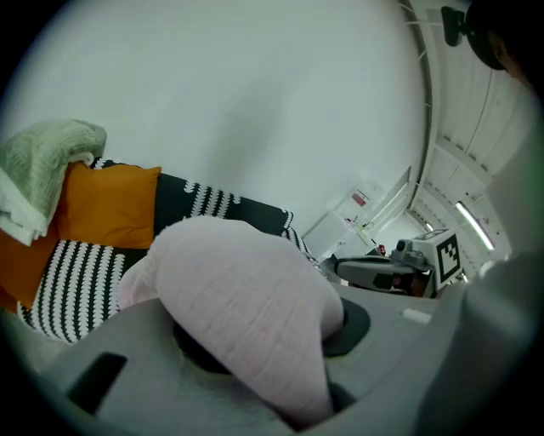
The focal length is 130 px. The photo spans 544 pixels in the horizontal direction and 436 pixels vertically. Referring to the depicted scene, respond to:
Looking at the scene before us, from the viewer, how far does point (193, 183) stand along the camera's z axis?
0.57m

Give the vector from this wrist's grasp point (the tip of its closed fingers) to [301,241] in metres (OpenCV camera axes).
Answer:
(0.222, 0.145, 0.856)

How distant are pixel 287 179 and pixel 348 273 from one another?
73.3cm

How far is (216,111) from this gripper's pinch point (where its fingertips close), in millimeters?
622

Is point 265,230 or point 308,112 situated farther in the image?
point 265,230

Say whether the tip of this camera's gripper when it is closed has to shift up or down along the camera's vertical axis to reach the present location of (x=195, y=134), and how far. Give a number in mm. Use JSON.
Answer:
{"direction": "up", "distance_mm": 400}

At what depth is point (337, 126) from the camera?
657 millimetres

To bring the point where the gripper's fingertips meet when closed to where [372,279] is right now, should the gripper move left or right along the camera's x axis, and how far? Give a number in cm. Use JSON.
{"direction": "right", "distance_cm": 12.2}

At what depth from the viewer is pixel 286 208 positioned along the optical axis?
997 millimetres

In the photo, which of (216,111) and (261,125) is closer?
(216,111)

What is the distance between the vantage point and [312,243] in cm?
133.3

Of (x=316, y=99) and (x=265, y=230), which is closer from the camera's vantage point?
(x=316, y=99)

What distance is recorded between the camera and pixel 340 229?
1.13m

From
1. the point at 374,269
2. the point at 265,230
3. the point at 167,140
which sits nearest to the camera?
the point at 374,269

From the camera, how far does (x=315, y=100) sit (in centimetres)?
51.2

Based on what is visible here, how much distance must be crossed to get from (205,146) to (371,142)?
4.070 feet

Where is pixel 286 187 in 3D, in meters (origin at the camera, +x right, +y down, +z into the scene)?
(0.098, -0.190, 0.854)

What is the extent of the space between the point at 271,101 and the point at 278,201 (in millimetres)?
610

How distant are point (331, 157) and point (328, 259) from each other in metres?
1.72

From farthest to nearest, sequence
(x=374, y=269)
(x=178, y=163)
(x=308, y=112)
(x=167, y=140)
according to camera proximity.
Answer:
(x=308, y=112) > (x=178, y=163) > (x=167, y=140) > (x=374, y=269)

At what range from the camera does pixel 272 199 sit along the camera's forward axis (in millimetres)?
882

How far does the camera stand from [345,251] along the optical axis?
191.8 centimetres

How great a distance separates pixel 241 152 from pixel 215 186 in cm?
23.3

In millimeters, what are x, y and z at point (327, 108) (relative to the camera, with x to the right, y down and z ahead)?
(313, -598, 560)

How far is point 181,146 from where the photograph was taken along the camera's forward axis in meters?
0.45

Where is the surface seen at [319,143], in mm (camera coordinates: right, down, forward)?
(294, -446, 706)

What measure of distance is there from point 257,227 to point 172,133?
711 mm
